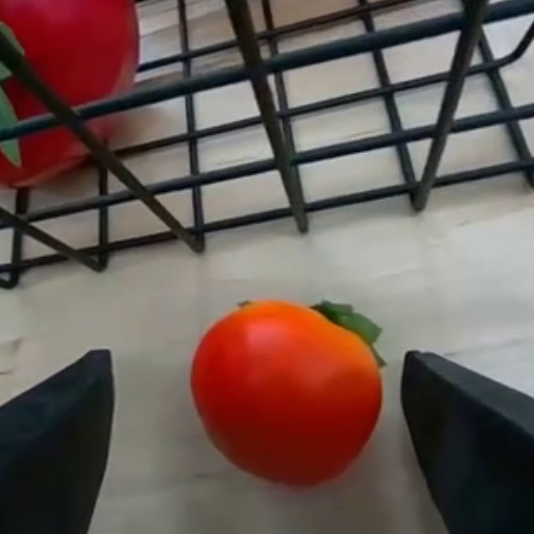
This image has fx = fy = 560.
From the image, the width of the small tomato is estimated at 3.3 centimetres.
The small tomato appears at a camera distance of 9.1 centimetres.
